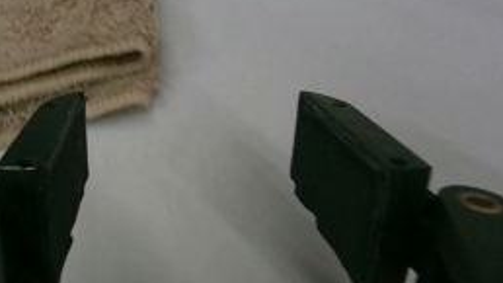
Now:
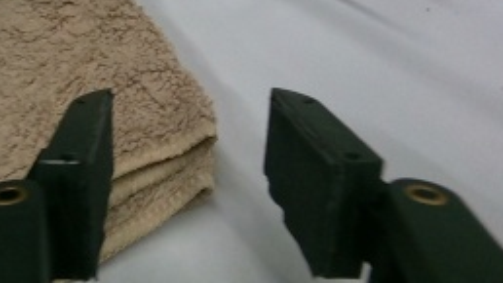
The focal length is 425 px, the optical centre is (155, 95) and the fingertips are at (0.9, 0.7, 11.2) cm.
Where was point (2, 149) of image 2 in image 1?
out of view
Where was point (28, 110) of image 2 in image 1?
[25, 12]
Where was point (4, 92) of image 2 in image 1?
out of view
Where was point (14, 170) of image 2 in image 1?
[0, 54]
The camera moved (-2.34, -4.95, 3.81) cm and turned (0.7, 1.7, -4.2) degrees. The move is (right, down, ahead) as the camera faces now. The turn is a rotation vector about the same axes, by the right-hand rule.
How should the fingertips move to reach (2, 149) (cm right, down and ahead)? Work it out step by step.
In image 1: out of view, so can't triangulate
Depth ≈ 15.1 cm
Right of the camera = (x − centre x) × depth ÷ focal length = (2 − 155) × 15.1 ÷ 425 = -5.4 cm
Down from the camera = (y − centre y) × depth ÷ focal length = (149 − 95) × 15.1 ÷ 425 = 1.9 cm
From the fingertips = (right, down, depth) − fingertips = (-5.4, 1.9, 15.1) − (0.9, 0.7, 11.2) = (-6.3, 1.2, 3.9) cm
Between the fingers? no
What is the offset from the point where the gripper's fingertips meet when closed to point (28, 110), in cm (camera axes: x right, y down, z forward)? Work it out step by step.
In image 1: (25, 12)
Lens distortion: small
With the camera's turn undone = (25, 12) rotated by (-0.7, -1.7, 4.2) degrees = (18, 7)
Shift in y = 7 − 110 = -103 px
Pixels from centre = 7 − 95 = -88 px
Depth = (focal length × move down − pixels from centre × move ahead) ÷ shift = (425 × (-4.95) − (-88) × 3.81) ÷ (-103) = (-2103.75 − (-335.28)) ÷ (-103) = -1768.47 ÷ (-103) = 17.2 cm
Right of the camera = (x − centre x) × depth ÷ focal length = (28 − 155) × 17.2 ÷ 425 = -5.1 cm
Down from the camera = (y − centre y) × depth ÷ focal length = (110 − 95) × 17.2 ÷ 425 = 0.6 cm
From the fingertips = (right, down, depth) − fingertips = (-5.1, 0.6, 17.2) − (0.9, 0.7, 11.2) = (-6.0, -0.1, 6.0) cm
Between the fingers? no
